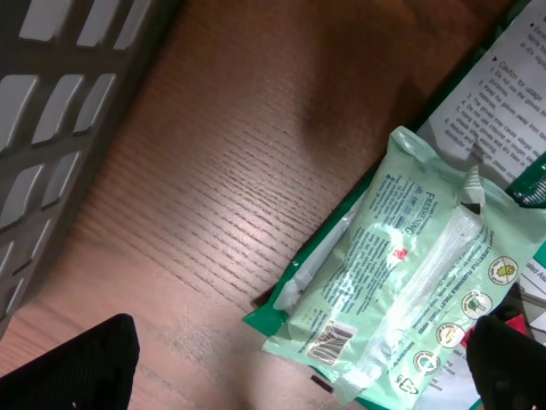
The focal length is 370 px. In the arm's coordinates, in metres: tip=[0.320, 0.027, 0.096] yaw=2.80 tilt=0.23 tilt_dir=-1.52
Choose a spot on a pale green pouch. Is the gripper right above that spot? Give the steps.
Pale green pouch: pixel (416, 273)
Going straight down, the gripper lands at: (315, 219)
Error right in the picture ≈ 0.047 m
Error up in the picture ≈ -0.014 m
Picture right, in the arm's axes = (cos(yaw), sin(yaw)) = (cos(2.80), sin(2.80)) = (-0.942, 0.335)
Picture up, in the arm's axes = (-sin(yaw), cos(yaw)) = (-0.335, -0.942)
Move = error right × picture right + error up × picture up = 0.047 × (-0.942, 0.335) + (-0.014) × (-0.335, -0.942) = (-0.040, 0.029) m
Goal = tip + move = (0.320, 0.027) + (-0.040, 0.029) = (0.280, 0.056) m
Distance to move = √((-0.040)² + 0.029²) = 0.049 m
Lined up (within 0.02 m)? 0.049 ≥ 0.02, so no
